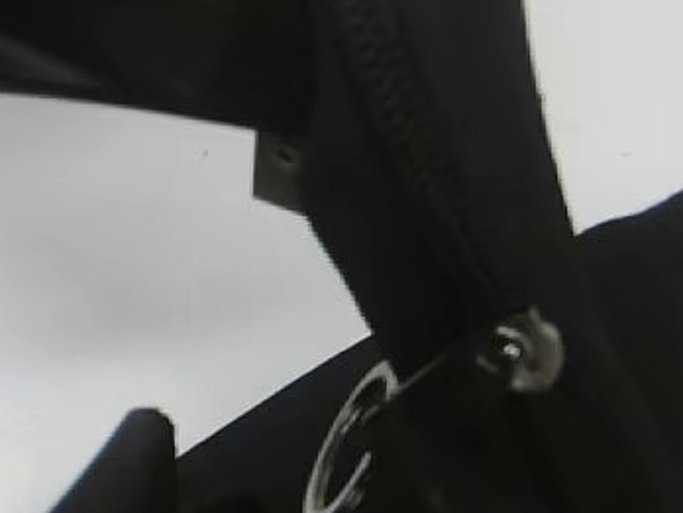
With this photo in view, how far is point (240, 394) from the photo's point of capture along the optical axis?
1.023 ft

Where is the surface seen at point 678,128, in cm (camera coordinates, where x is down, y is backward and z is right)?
(-4.9, -38.2, 12.9)

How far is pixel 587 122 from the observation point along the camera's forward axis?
14.74 inches

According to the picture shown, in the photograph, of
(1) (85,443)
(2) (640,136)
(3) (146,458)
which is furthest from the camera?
(2) (640,136)

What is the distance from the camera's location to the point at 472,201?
0.109m

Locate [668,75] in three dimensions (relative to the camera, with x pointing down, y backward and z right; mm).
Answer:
(-71, -389, 128)

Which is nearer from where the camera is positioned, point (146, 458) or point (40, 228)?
point (146, 458)

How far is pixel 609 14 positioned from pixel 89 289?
23.1cm

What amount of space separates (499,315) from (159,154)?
240 mm

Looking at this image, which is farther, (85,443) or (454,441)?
(85,443)

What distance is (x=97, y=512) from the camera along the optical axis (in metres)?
0.089

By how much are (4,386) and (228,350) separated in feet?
0.234

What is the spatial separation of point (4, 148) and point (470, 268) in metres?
0.252

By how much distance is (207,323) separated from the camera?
317 millimetres

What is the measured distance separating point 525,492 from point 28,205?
238 millimetres

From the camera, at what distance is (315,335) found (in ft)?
1.062

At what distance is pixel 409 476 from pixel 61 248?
0.239m

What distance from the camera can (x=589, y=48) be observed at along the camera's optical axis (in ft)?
1.267

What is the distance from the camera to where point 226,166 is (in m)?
0.336

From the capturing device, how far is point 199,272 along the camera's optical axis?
322 millimetres

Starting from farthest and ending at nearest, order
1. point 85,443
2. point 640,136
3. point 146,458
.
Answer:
1. point 640,136
2. point 85,443
3. point 146,458

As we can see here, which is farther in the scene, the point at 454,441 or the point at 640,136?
the point at 640,136

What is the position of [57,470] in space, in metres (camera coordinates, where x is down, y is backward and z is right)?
(0.066, -0.291, -0.087)
